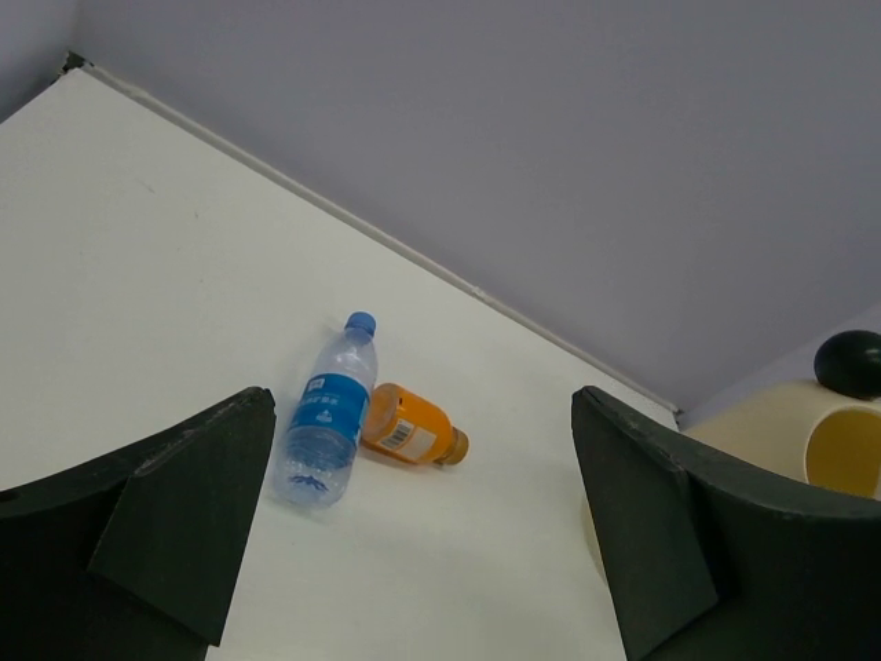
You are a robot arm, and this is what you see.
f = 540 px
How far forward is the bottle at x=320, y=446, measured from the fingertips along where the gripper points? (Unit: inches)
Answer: About 5.1 inches
